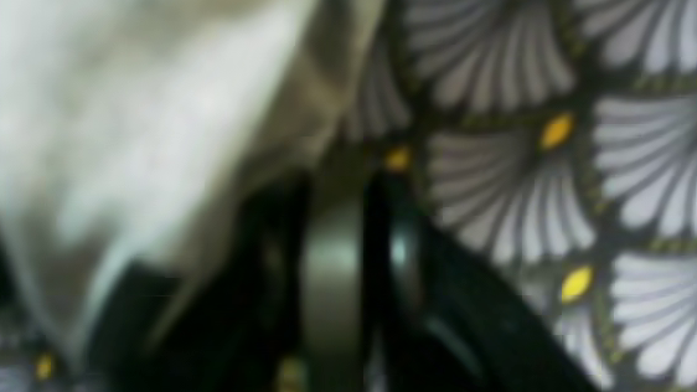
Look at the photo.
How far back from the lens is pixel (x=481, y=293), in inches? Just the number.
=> 3.4
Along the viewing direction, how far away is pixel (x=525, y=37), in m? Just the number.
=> 0.118
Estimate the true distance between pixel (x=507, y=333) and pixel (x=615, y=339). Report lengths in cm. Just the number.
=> 4.8
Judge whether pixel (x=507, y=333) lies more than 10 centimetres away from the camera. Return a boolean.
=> false
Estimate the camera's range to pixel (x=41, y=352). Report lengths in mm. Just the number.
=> 144
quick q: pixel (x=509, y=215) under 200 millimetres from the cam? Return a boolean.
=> true
